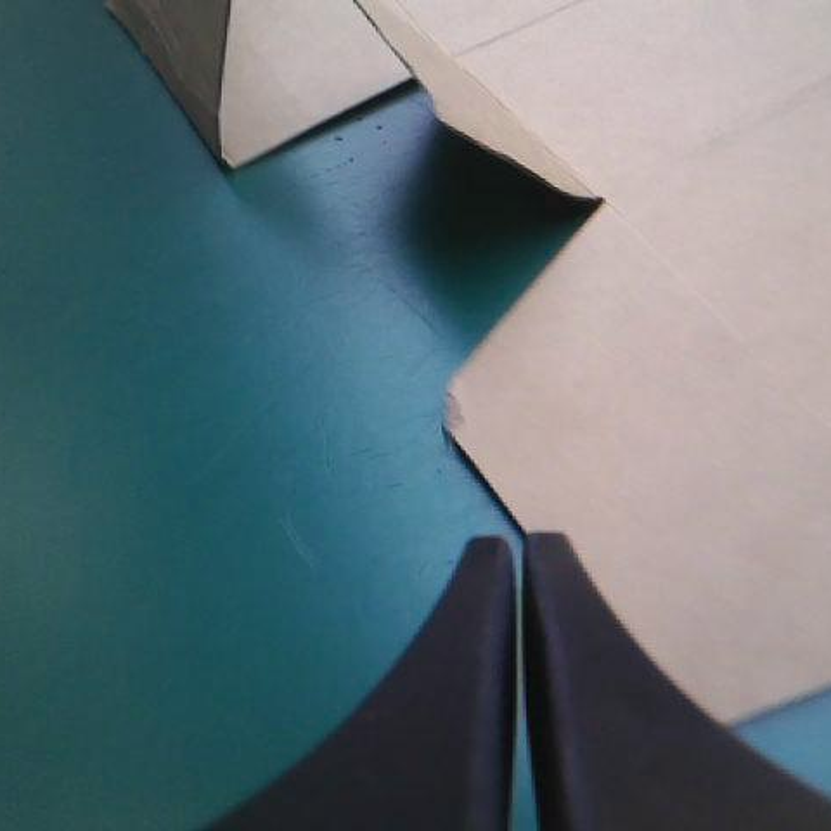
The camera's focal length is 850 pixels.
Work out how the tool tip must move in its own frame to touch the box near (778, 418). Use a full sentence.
In the end effector's own frame, reaching the box near (778, 418) takes a move of 8.5 cm to the right, 3.8 cm down and 14.9 cm forward.

